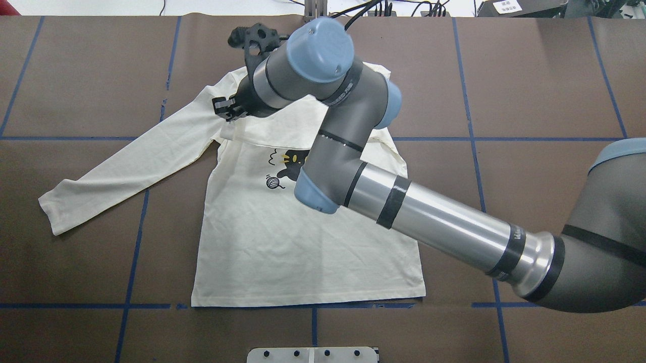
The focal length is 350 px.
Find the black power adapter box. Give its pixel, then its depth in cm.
(488, 8), 111.9 cm
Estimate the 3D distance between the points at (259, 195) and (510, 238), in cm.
55.2
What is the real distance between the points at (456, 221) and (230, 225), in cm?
52.6
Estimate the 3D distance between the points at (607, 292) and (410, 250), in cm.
40.1
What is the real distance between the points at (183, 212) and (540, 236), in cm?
71.1
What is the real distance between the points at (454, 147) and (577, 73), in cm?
43.6
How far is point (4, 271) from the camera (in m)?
0.766
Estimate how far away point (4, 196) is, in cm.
82.8
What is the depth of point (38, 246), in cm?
79.1
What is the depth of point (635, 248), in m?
0.413
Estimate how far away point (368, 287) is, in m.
0.767
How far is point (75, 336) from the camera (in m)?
0.730
